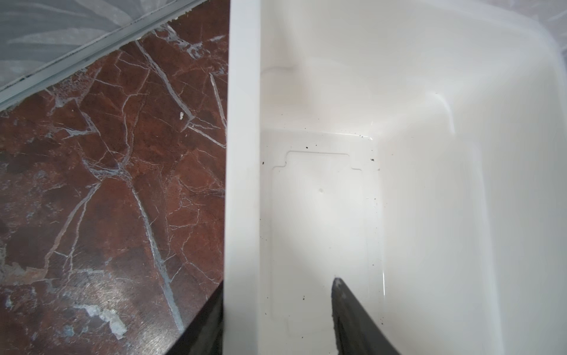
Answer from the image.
**Depth reading at the spot at pixel (330, 104)? Use centimetres. Leave out the unit.**
22.7

**Check: the spot at pixel (337, 264) nearer than 48 cm to camera? Write 1 for yes and 0 for no.**
1

**I'd like the distance from the camera to the spot at pixel (171, 41). Use centimetres. Leave out the unit.**
24.6

**Given the spot at pixel (104, 214) and the spot at pixel (341, 187), return the one closer to the camera.**
spot at pixel (104, 214)

**Along the viewing direction, how far away is the spot at pixel (210, 180)? Use centimetres. Leave out the unit.**
24.0

**Estimate how far from the lens the spot at pixel (292, 118) is. Use centimetres. Leave out the unit.**
25.0

